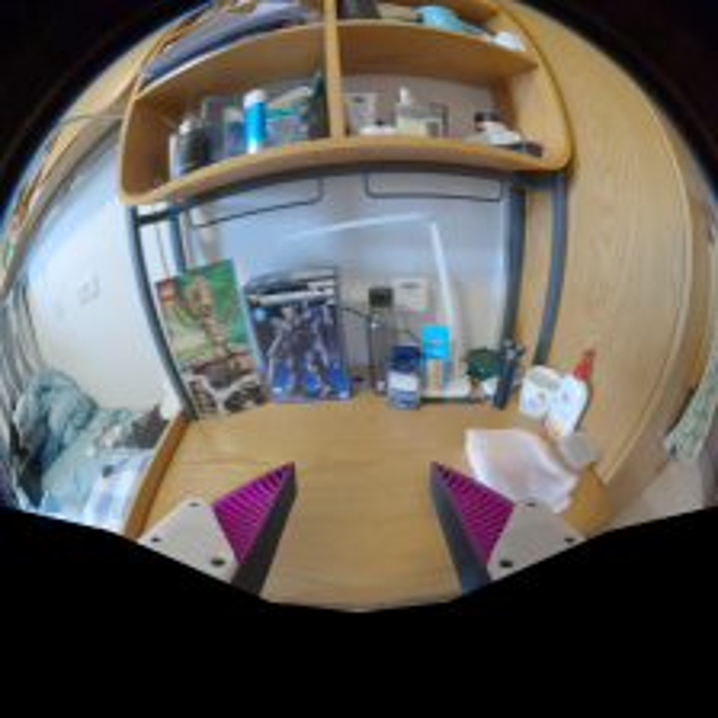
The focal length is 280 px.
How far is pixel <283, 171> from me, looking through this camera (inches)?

Roughly 17.5 inches.

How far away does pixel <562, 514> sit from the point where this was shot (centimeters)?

I'd say 32.7 centimeters.

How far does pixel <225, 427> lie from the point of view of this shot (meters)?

The depth is 0.615 meters.

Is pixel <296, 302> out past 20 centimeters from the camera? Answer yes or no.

Yes.

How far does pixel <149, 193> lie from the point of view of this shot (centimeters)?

Approximately 30.4 centimeters.

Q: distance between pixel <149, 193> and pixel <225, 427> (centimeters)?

About 54.9 centimeters.

